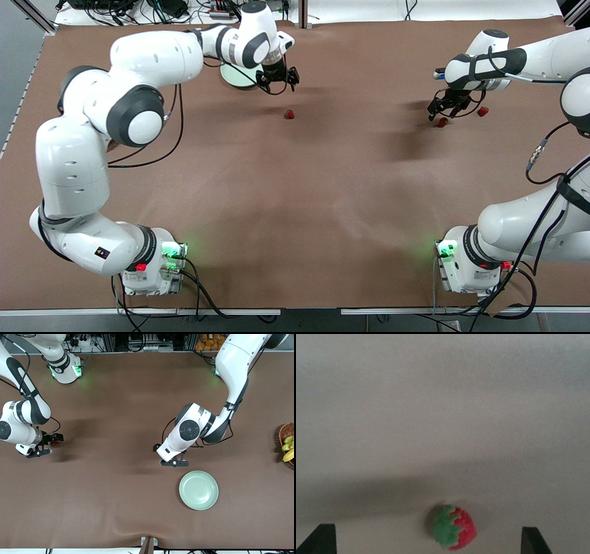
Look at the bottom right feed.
TCP approach distance the strawberry seen at (453, 528): 0.07 m
